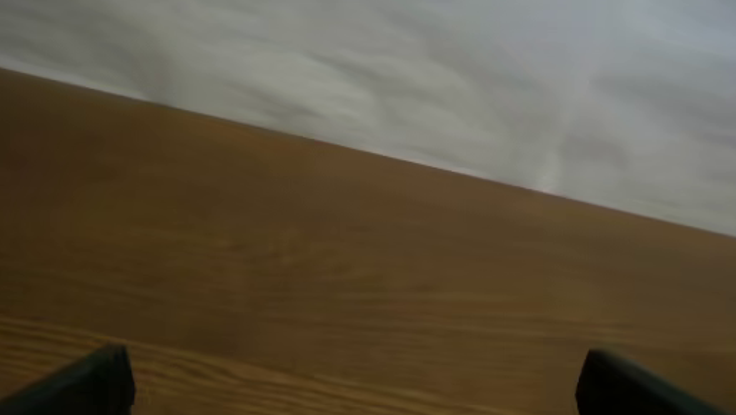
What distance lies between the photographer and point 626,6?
1.811 ft

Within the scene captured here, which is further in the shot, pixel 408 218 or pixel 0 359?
pixel 408 218

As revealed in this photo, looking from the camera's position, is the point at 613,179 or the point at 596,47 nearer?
the point at 596,47

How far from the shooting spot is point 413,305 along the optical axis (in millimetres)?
391

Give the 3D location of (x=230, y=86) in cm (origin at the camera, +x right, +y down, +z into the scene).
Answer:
(-18.3, -16.1, 60.9)

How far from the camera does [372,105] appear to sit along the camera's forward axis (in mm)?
619

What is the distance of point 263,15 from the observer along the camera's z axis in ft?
1.85

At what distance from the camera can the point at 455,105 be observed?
61.5cm

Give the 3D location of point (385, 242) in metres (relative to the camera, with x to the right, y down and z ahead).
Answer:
(0.017, 0.035, 0.464)

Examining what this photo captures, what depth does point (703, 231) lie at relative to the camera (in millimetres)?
677

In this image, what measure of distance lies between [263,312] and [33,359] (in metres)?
0.14

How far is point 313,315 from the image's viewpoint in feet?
1.16

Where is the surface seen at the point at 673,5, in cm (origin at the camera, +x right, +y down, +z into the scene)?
(35.7, -23.6, 55.0)

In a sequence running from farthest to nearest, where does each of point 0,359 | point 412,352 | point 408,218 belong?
point 408,218, point 412,352, point 0,359

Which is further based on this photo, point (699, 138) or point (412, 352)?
point (699, 138)

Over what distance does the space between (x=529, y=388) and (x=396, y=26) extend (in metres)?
0.43

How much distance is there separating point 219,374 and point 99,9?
20.00 inches

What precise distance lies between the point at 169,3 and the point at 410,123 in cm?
34.0

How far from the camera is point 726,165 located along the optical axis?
643 mm

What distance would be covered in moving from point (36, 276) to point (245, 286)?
148 mm

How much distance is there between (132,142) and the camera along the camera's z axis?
0.52 m

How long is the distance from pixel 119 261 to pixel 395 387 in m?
0.23

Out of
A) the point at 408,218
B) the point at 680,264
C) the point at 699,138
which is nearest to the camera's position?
the point at 408,218
